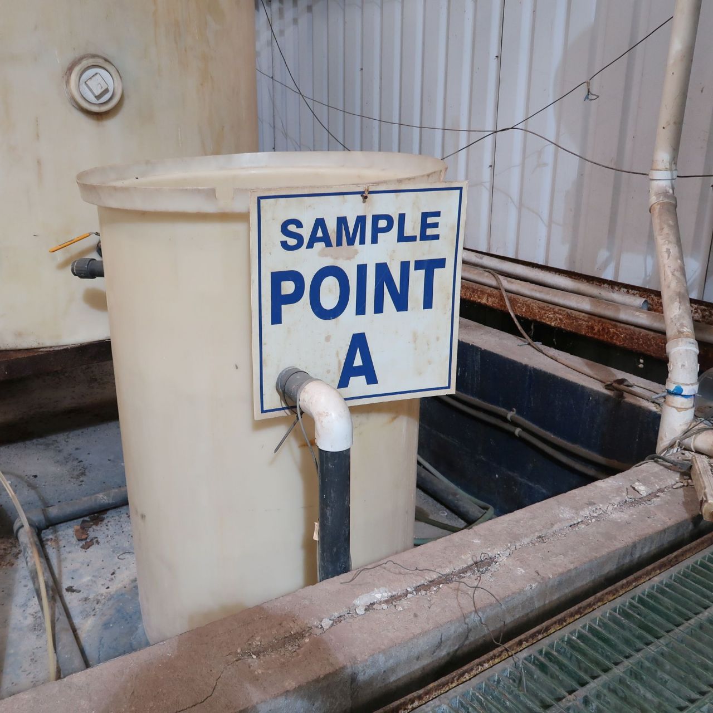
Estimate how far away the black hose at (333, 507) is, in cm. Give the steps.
Edges: (334, 451), (334, 576)
True span ≈ 23.1 cm
Span in pixels = 576 - 451 = 125 px
Focal length ≈ 660 px
Distance = focal length × true span / span in pixels = 660 × 23.1 / 125 = 122.0 cm
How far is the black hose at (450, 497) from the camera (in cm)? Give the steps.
Edges: (416, 470), (480, 517)
True span ≈ 31.4 cm
Span in pixels = √((480 - 416)² + (517 - 470)²) = 79 px
Distance = focal length × true span / span in pixels = 660 × 31.4 / 79 = 262.3 cm
